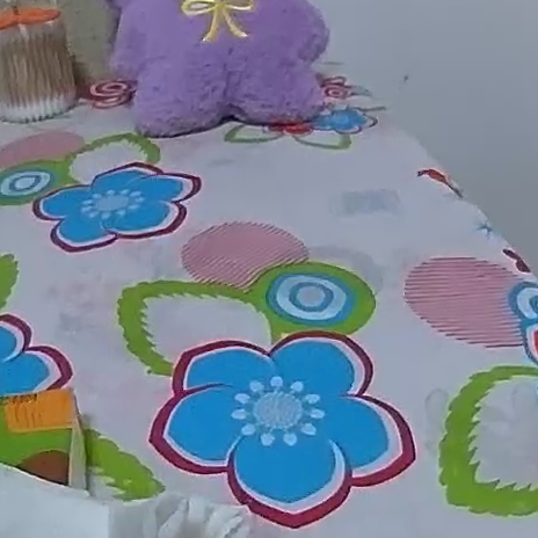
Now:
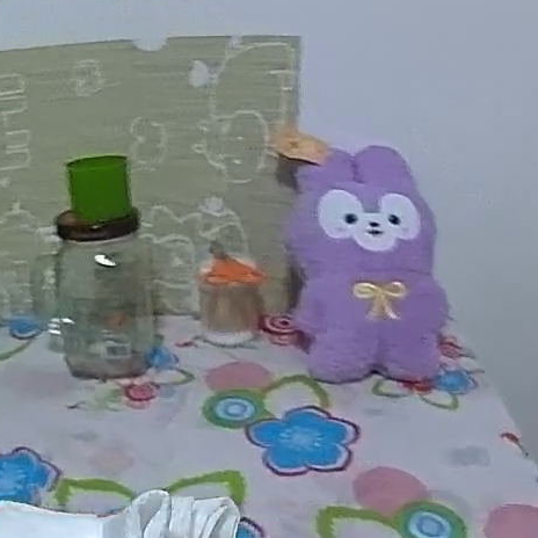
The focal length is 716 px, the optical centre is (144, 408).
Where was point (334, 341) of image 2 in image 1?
[160, 79]
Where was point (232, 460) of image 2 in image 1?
[6, 244]
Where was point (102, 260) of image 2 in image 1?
out of view
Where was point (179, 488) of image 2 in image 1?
out of view
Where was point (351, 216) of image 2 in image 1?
out of view
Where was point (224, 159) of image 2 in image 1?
out of view
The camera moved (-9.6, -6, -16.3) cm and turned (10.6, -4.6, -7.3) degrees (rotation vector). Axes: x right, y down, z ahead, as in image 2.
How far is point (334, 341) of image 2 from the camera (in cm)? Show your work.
Match in image 1: (160, 79)
Lens distortion: too large to triangulate
Estimated depth: about 58.5 cm
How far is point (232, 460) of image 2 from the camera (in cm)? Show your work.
Match in image 1: (6, 244)
Lens distortion: too large to triangulate
Estimated depth: about 51.1 cm
